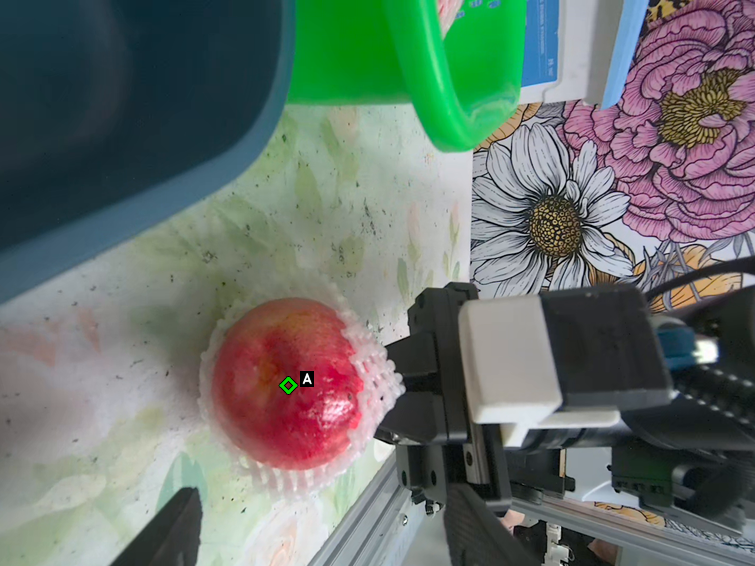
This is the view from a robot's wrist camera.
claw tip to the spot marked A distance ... 1.5 inches
